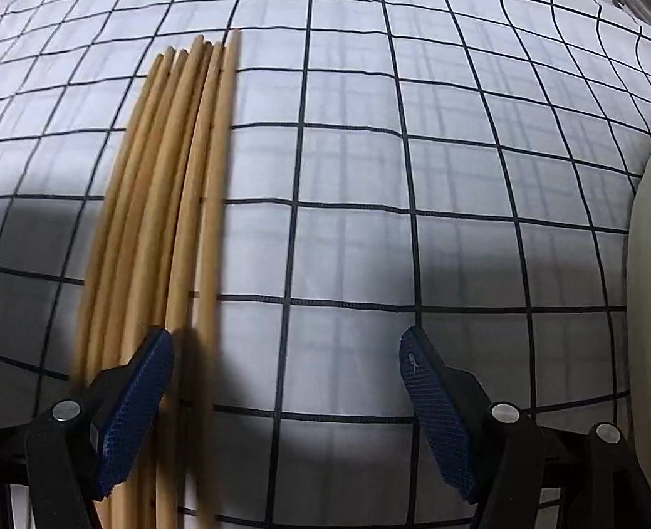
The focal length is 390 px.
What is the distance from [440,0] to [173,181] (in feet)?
0.697

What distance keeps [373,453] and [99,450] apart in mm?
85

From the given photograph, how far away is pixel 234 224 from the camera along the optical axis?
5.63 inches

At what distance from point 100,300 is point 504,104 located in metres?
0.210

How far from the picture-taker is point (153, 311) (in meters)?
0.127

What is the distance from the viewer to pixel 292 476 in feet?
0.366

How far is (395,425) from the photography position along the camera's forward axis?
12.0 centimetres

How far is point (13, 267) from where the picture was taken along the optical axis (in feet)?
0.427

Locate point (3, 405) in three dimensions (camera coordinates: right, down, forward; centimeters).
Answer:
(-12.8, 6.1, 10.8)

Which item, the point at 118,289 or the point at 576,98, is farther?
the point at 576,98

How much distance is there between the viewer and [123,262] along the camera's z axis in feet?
0.430

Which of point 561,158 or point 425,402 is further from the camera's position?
point 561,158

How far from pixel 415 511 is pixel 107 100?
230mm

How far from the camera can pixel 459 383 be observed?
8.9cm

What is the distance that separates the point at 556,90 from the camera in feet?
0.610

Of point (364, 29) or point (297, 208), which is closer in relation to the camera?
point (297, 208)

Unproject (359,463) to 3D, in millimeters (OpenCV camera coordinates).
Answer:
(12, 65, 114)
